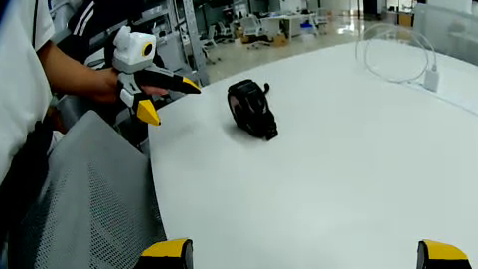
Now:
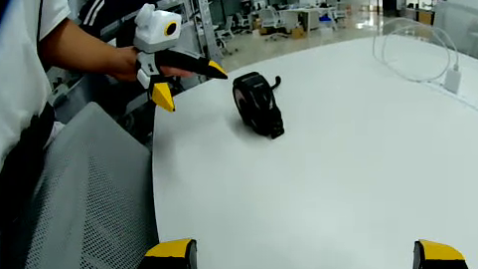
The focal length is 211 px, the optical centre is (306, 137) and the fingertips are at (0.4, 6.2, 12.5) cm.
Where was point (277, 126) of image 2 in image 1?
[271, 128]
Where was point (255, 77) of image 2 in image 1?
[249, 83]
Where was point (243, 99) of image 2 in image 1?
[239, 104]
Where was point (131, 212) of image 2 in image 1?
[134, 215]
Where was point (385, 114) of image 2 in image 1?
[370, 113]
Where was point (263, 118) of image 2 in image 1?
[258, 121]
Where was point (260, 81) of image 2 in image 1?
[254, 87]
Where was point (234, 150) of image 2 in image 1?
[228, 154]
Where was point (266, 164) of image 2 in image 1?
[260, 167]
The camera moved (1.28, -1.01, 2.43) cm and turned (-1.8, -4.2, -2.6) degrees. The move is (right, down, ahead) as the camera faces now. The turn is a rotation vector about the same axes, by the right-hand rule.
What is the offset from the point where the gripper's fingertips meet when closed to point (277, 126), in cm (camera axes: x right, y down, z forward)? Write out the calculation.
In image 1: (271, 128)
Lens distortion: small
Corrected for the turn = (271, 128) rotated by (1.8, 4.2, 2.6) degrees = (287, 120)
Shift in x = 287 − 277 = 10 px
Pixels from centre = 287 − 306 = -19 px
Depth = (focal length × move right − pixels from centre × move ahead) / shift = (211 × 1.28 − (-19) × 2.43) / 10 = (270.08 − (-46.17)) / 10 = 316.25 / 10 = 31.6 cm
Right of the camera = (x − centre x) × depth / focal length = (277 − 306) × 31.6 / 211 = -4.3 cm
Down from the camera = (y − centre y) × depth / focal length = (126 − 137) × 31.6 / 211 = -1.6 cm
Offset = (right, down, depth) − fingertips = (-4.3, -1.6, 31.6) − (0.4, 6.2, 12.5) = (-4.7, -7.8, 19.1) cm
Between the fingers? no
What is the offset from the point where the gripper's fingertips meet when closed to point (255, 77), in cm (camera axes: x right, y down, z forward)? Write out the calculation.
In image 1: (249, 83)
Lens distortion: small
Corrected for the turn = (249, 83) rotated by (1.8, 4.2, 2.6) degrees = (267, 75)
Shift in x = 267 − 255 = 12 px
Pixels from centre = 267 − 306 = -39 px
Depth = (focal length × move right − pixels from centre × move ahead) / shift = (211 × 1.28 − (-39) × 2.43) / 12 = (270.08 − (-94.77)) / 12 = 364.85 / 12 = 30.4 cm
Right of the camera ≈ -7.6 cm
Down from the camera ≈ -9.1 cm
Offset = (right, down, depth) − fingertips = (-7.6, -9.1, 30.4) − (0.4, 6.2, 12.5) = (-8.0, -15.3, 17.9) cm
Between the fingers? no
